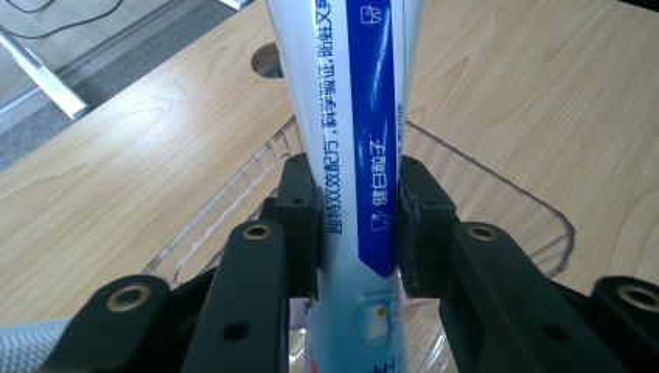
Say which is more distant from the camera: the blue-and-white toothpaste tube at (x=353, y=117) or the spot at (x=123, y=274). spot at (x=123, y=274)
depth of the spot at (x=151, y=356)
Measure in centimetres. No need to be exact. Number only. 5
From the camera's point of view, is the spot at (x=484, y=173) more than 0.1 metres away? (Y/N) Y
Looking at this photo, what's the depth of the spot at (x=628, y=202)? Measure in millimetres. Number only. 212
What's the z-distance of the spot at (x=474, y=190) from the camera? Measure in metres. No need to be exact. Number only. 0.22
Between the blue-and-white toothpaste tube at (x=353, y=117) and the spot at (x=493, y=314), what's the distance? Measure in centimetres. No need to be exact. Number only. 5
